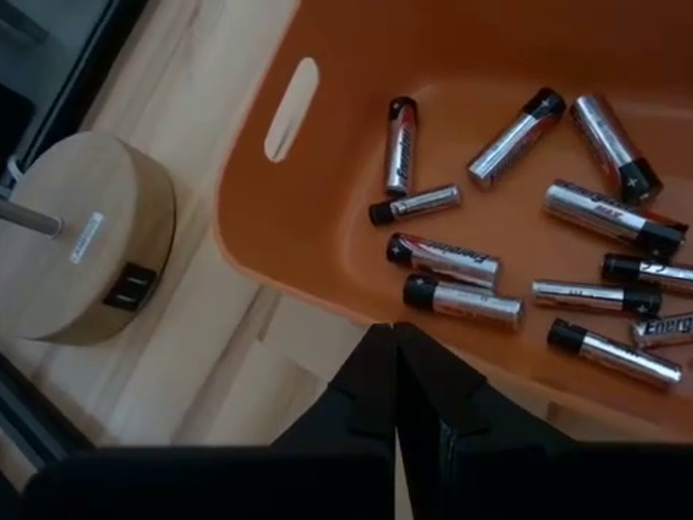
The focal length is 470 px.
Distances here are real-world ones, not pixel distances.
> how far away is the spot at <341, 256> from the spot at <367, 426>
0.173m
> distance from camera to the spot at <143, 176>?
0.281m
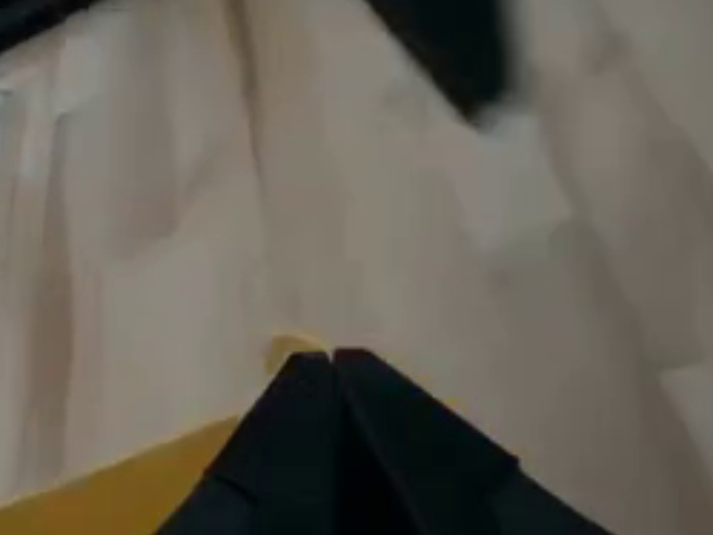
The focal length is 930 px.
> how far away is the spot at <688, 55> from the spot at <84, 267>
0.311m
> distance from camera to the spot at <84, 267>?
0.488m
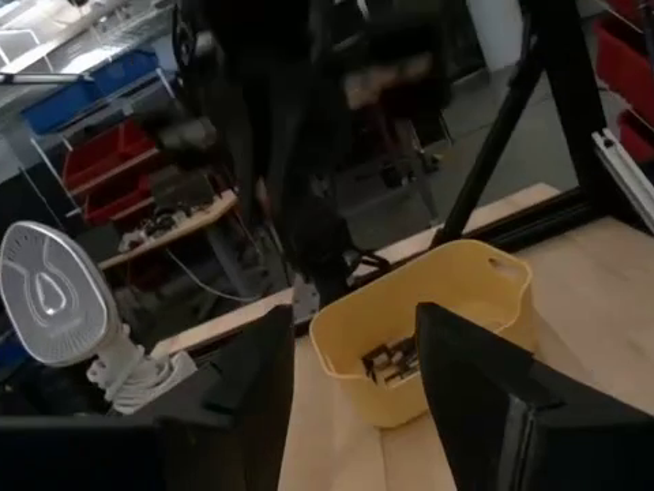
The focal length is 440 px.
> how far away is the spot at <497, 232> from the spot at <632, 138>
1.248m
> distance from camera to the spot at <123, 183>?
3.468m
